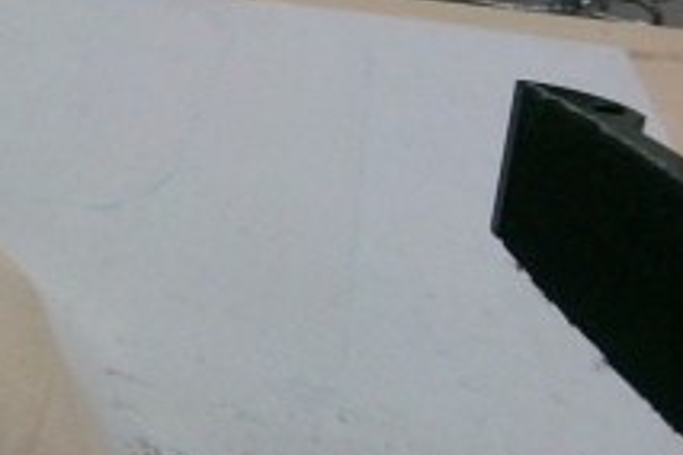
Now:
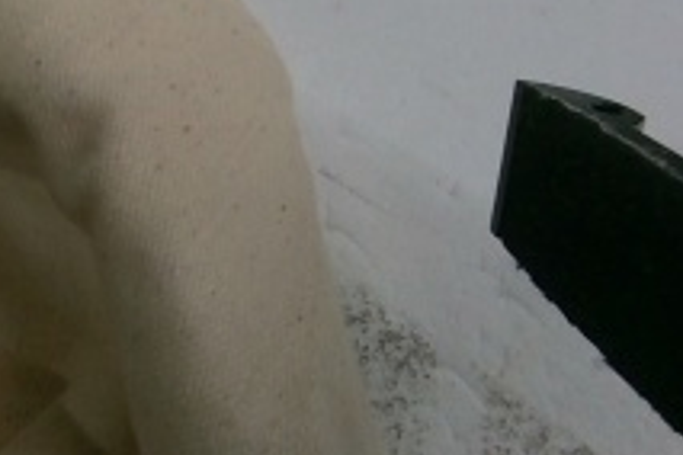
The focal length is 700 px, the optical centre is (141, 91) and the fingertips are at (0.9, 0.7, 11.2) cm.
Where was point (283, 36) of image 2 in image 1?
[71, 291]
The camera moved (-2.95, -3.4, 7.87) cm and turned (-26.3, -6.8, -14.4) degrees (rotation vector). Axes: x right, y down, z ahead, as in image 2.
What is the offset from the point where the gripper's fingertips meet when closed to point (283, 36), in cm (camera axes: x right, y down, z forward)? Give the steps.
Same point in image 1: (71, 291)
Lens distortion: small
Without the rotation = (71, 291) rotated by (26.3, 6.8, 14.4) degrees = (149, -47)
Disparity in x = 149 - 283 = -134 px
Pixels from centre = 149 - 141 = 8 px
Depth = (focal length · move right - pixels from centre · move ahead) / disparity = (700 · (-2.95) - 8 · 7.87) / (-134) = (-2065 - 62.96) / (-134) = -2127.96 / (-134) = 15.9 cm
Right of the camera = (x - centre x) · depth / focal length = (283 - 141) · 15.9 / 700 = 3.2 cm
Down from the camera = (y - centre y) · depth / focal length = (36 - 91) · 15.9 / 700 = -1.2 cm
Offset = (right, down, depth) - fingertips = (3.2, -1.2, 15.9) - (0.9, 0.7, 11.2) = (2.3, -1.9, 4.7) cm
Between the fingers? no
